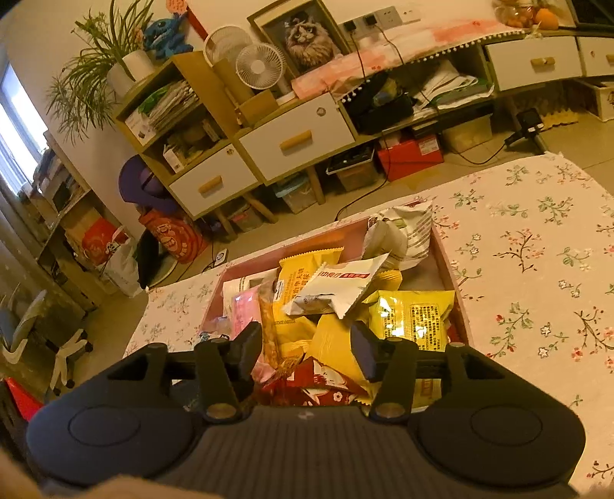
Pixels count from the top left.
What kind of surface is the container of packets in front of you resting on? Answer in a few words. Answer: A floral-patterned tablecloth
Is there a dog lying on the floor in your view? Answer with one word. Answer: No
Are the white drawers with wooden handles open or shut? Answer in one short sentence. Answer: The white drawers are shut.
Quick one: the yellow packets at [411, 319] or the white packet at [340, 286], which is farther out from the camera? Answer: white packet
